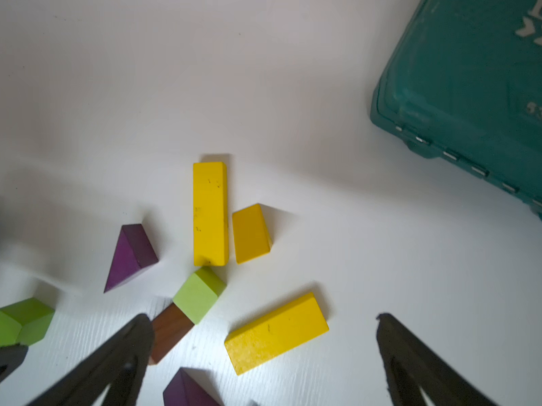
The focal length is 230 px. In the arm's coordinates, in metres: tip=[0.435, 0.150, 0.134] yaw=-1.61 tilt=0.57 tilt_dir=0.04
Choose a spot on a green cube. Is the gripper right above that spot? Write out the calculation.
Green cube: pixel (195, 298)
Where the gripper would land: (268, 270)
Error right in the picture ≈ -0.061 m
Error up in the picture ≈ -0.017 m
Picture right, in the arm's axes = (cos(yaw), sin(yaw)) = (cos(-1.61), sin(-1.61)) = (-0.039, -0.999)
Picture up, in the arm's axes = (-sin(yaw), cos(yaw)) = (0.999, -0.039)
Move = error right × picture right + error up × picture up = -0.061 × (-0.039, -0.999) + (-0.017) × (0.999, -0.039) = (-0.015, 0.062) m
Goal = tip + move = (0.435, 0.150) + (-0.015, 0.062) = (0.420, 0.212) m
Distance to move = √((-0.015)² + 0.062²) = 0.064 m
Lined up (within 0.02 m)? 0.064 ≥ 0.02, so no
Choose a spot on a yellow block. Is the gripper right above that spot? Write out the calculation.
Yellow block: pixel (293, 324)
Where the gripper would land: (268, 270)
Error right in the picture ≈ 0.022 m
Error up in the picture ≈ -0.041 m
Picture right, in the arm's axes = (cos(yaw), sin(yaw)) = (cos(-1.61), sin(-1.61)) = (-0.039, -0.999)
Picture up, in the arm's axes = (-sin(yaw), cos(yaw)) = (0.999, -0.039)
Move = error right × picture right + error up × picture up = 0.022 × (-0.039, -0.999) + (-0.041) × (0.999, -0.039) = (-0.042, -0.020) m
Goal = tip + move = (0.435, 0.150) + (-0.042, -0.020) = (0.393, 0.130) m
Distance to move = √((-0.042)² + (-0.020)²) = 0.047 m
Lined up (within 0.02 m)? 0.047 ≥ 0.02, so no
